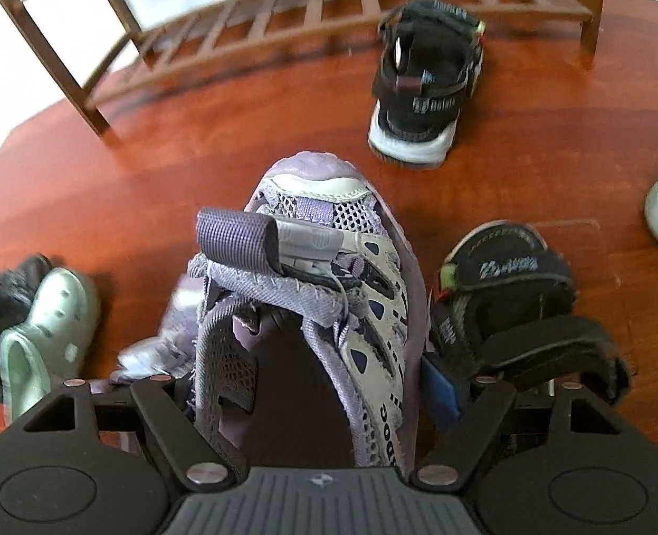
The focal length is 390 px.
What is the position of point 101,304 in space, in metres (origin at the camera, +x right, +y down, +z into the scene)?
(-0.211, 0.035, 0.322)

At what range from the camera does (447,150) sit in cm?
30.1

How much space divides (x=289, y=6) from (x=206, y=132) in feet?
1.036

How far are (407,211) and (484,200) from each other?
2.39 inches

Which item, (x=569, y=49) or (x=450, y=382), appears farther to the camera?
(x=569, y=49)

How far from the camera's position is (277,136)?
373 mm

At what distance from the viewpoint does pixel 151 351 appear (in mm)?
181

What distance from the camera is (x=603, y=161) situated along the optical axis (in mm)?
274

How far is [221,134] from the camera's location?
0.399 meters

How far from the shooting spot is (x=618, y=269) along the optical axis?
0.228 meters

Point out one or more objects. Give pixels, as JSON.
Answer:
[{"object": "black sandal", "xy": [426, 80]}, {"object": "lilac mesh sneaker", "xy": [320, 249]}]

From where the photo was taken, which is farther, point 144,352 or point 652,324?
point 652,324

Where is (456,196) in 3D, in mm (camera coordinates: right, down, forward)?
(98, -55, 290)

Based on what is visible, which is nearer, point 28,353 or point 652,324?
point 652,324

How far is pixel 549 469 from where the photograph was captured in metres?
0.054

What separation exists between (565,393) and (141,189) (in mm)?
421

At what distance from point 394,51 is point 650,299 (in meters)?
0.267

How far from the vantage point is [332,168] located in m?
0.147
